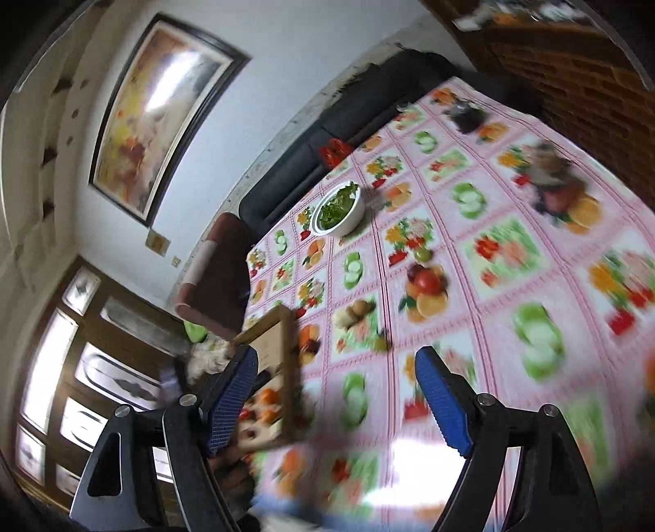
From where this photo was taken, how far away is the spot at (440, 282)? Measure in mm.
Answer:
316 mm, roughly.
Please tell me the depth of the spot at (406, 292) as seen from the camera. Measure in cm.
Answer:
Approximately 35.4 cm.
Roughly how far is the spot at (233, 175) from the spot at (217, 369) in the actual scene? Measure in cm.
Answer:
Somewhere around 166.1 cm.
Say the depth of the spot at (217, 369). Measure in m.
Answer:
Roughly 1.964 m from the viewpoint.
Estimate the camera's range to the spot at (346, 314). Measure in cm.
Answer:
38.7 cm or so.
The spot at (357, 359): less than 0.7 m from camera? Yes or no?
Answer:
Yes
